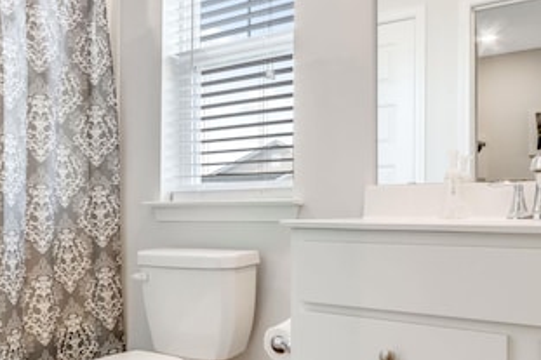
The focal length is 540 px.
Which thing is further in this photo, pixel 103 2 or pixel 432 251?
pixel 103 2

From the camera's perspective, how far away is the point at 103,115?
6.72 ft

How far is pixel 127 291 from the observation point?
2.09m

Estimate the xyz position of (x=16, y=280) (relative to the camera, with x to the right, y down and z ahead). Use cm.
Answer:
(-84, 33, 173)

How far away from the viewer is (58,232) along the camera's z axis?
1878 millimetres

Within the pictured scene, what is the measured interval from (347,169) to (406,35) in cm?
42

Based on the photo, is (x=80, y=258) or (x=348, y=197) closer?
(x=348, y=197)

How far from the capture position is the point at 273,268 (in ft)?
5.80

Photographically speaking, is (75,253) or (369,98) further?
(75,253)

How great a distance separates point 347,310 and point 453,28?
88cm

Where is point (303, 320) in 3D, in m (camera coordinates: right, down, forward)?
(0.07, 0.31, 1.17)

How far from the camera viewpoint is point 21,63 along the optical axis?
1.79 meters

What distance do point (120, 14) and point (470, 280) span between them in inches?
68.0

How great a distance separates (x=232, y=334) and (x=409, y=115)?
872 millimetres

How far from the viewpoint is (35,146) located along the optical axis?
1823mm

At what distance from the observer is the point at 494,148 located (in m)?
1.45

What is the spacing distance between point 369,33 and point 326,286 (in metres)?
0.83

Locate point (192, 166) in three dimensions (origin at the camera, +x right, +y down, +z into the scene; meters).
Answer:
(-0.30, -0.05, 2.03)

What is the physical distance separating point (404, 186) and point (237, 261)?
0.56 m

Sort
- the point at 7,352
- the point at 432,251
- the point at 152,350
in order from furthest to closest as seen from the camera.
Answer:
the point at 152,350 → the point at 7,352 → the point at 432,251

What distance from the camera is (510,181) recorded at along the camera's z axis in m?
1.43

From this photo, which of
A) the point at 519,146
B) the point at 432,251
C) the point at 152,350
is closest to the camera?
the point at 432,251

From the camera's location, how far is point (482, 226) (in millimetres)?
986
